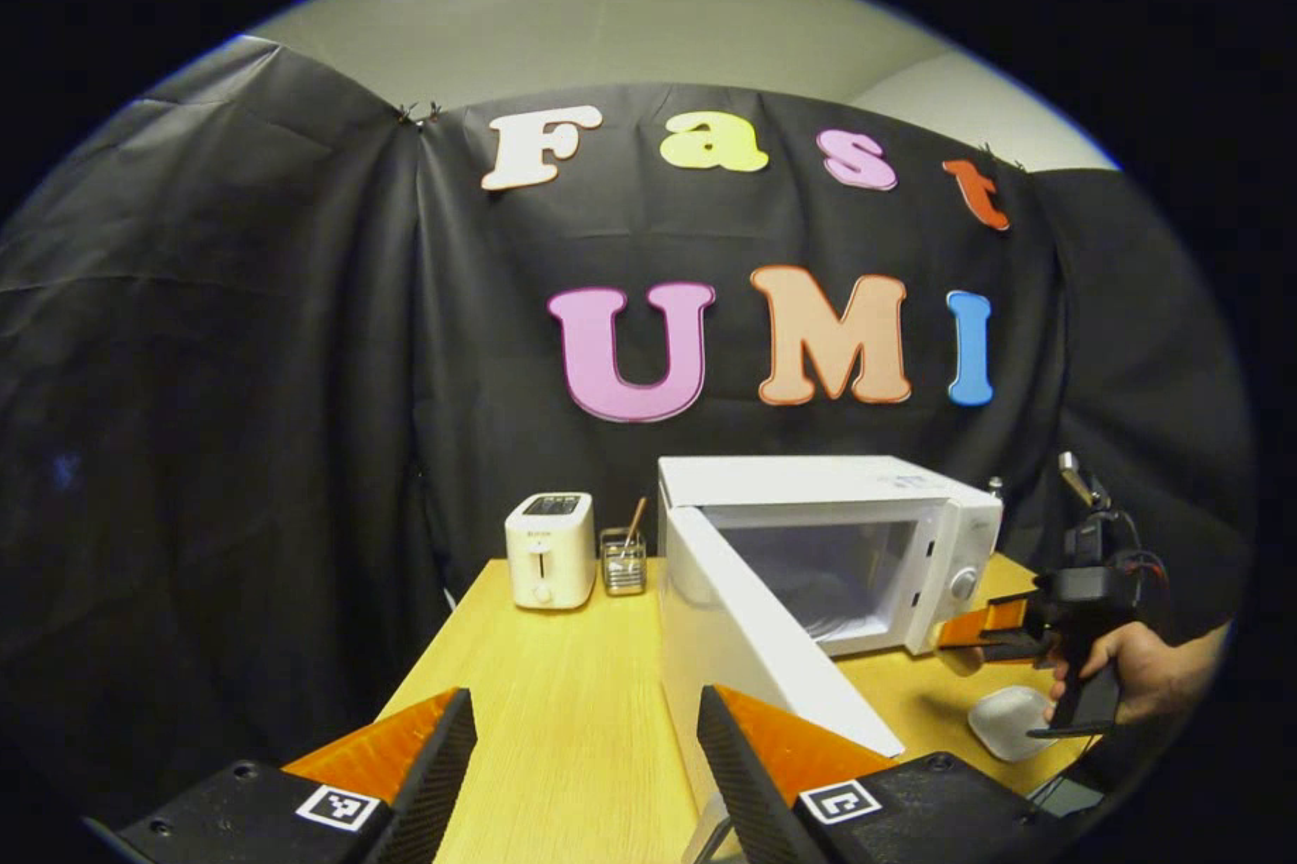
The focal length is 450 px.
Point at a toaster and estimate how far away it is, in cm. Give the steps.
Position in the image: (549, 527)
Endpoints: (506, 553), (593, 549)
Span in pixels = √((593 - 506)² + (553 - 549)²) = 87 px
True span ≈ 13.1 cm
Depth = focal length · true span / span in pixels = 450 · 13.1 / 87 = 67.8 cm
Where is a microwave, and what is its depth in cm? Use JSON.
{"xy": [825, 548], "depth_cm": 60.5}
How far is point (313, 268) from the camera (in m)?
0.530
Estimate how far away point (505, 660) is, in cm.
54.3
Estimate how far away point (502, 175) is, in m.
0.707
